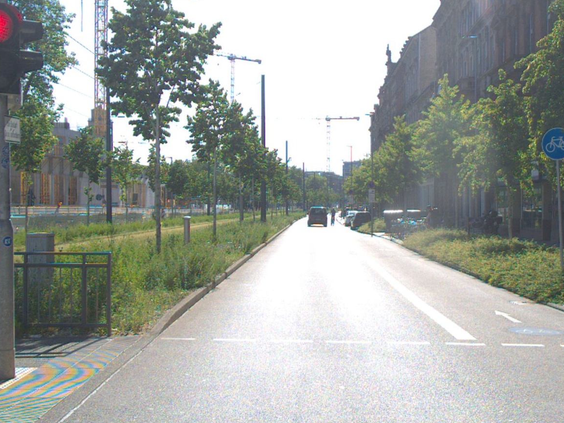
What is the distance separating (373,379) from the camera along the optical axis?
7185 millimetres

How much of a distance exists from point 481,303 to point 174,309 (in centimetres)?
564

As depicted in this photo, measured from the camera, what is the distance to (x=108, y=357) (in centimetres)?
820

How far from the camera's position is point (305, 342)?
9.42 m

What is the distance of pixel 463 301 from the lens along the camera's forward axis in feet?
46.5

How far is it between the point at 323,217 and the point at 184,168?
14.3 m

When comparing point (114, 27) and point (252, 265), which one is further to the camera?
point (252, 265)

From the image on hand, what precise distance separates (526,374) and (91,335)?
516 centimetres

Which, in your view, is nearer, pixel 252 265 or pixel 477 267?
pixel 477 267

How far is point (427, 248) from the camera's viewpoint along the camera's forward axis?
2895cm

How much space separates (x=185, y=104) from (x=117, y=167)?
31828mm

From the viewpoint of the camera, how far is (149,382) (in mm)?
7221

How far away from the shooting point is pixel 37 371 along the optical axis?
7397 mm

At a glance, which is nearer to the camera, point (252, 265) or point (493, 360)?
point (493, 360)

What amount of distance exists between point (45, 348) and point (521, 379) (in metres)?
5.01

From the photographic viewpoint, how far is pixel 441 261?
2522 centimetres

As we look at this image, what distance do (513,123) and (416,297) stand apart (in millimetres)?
12925

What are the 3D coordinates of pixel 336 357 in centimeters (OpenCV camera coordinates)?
(58, 148, 834)

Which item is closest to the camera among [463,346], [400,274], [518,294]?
[463,346]

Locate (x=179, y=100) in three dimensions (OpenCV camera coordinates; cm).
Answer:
(-209, -217, 1628)

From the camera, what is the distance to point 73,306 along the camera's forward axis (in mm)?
11615

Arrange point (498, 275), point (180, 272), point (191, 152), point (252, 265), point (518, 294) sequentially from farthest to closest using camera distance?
point (191, 152)
point (252, 265)
point (498, 275)
point (518, 294)
point (180, 272)

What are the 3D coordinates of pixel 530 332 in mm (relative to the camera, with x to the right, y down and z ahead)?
(3332, 1546, 10370)
